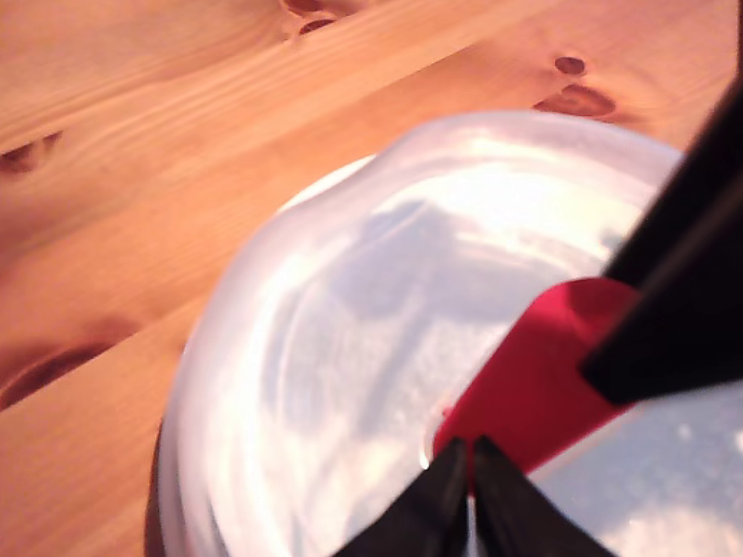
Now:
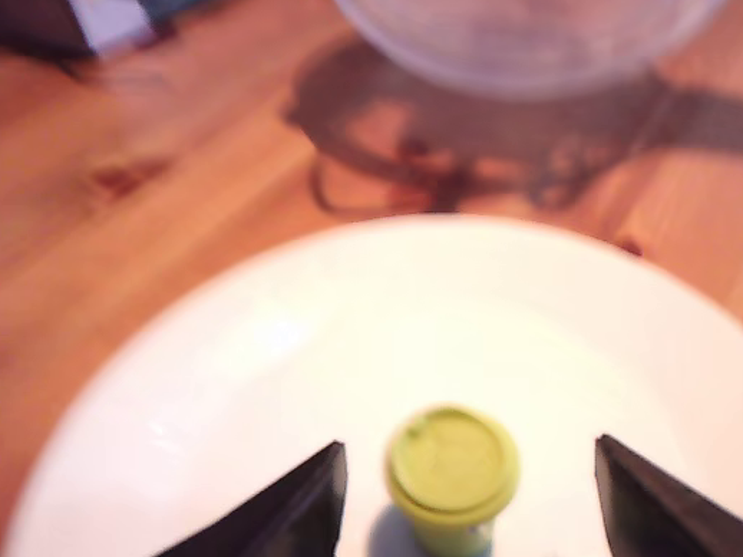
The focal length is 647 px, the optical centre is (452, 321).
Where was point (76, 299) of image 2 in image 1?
[261, 112]
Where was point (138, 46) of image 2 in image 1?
out of view
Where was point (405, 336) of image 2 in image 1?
[528, 238]
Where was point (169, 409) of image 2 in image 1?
[335, 235]
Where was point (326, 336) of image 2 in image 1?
[464, 216]
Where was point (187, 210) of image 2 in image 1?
[363, 61]
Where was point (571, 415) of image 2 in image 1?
hidden
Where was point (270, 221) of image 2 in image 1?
[432, 96]
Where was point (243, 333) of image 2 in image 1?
[400, 191]
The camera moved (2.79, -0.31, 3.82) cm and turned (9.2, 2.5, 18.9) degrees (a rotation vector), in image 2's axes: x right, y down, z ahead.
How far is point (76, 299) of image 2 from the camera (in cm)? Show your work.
Match in image 1: (261, 112)
Lens distortion: small
Corrected for the turn = (261, 112) rotated by (-9.2, -2.5, -18.9) degrees = (196, 293)
Disparity in x = 196 - 76 = 120 px
Pixels from centre = 196 - 452 = -256 px
Depth = (focal length × move right - pixels from centre × move ahead) / disparity = (647 × 2.79 - (-256) × 3.82) / 120 = (1805.13 - (-977.92)) / 120 = 2783.05 / 120 = 23.2 cm
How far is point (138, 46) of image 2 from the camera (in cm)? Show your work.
Match in image 1: out of view, so can't triangulate
Depth by eye ≈ 37.2 cm
